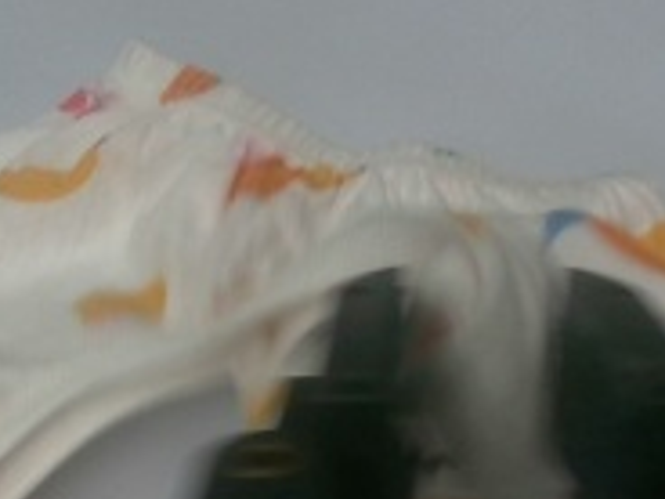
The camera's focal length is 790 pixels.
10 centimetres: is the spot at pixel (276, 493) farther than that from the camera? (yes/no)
No
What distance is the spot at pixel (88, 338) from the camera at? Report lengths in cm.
21.4 centimetres
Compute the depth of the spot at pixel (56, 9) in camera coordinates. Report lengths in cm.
31.7 centimetres
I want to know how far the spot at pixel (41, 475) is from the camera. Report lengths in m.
0.184 metres
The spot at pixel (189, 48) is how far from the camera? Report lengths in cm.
29.3 centimetres
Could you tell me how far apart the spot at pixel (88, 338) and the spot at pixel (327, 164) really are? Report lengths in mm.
83 millimetres
